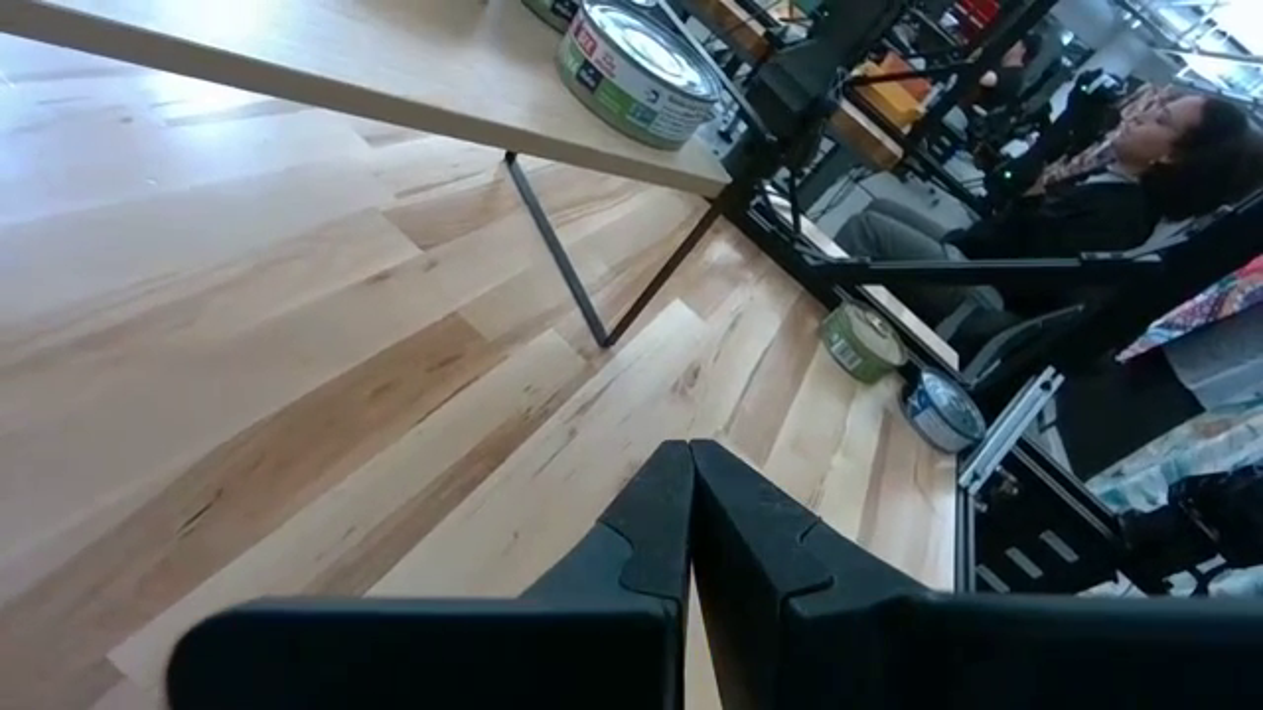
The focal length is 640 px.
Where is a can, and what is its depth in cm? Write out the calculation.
Pixel: (857, 334)
Edge pixels: (839, 307), (883, 374)
Apparent size = √((883 - 839)² + (374 - 307)²) = 80 px
Actual size ≈ 8.0 cm
Depth = focal length · actual size / apparent size = 640 · 8.0 / 80 = 64.0 cm
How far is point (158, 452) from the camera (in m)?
0.250
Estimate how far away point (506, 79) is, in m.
0.286
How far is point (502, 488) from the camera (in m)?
0.329
